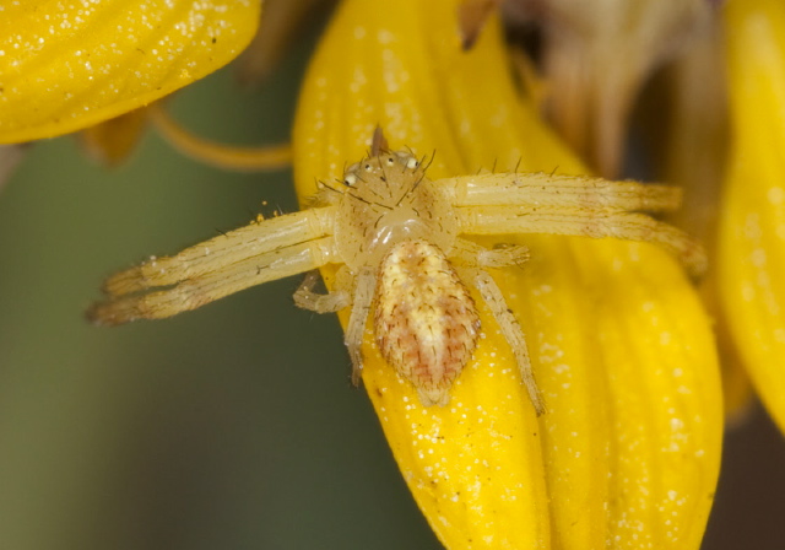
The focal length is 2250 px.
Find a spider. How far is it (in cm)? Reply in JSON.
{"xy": [402, 258], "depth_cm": 4.7}
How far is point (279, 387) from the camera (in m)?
0.050
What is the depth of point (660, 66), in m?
0.049
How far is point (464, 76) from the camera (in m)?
0.047
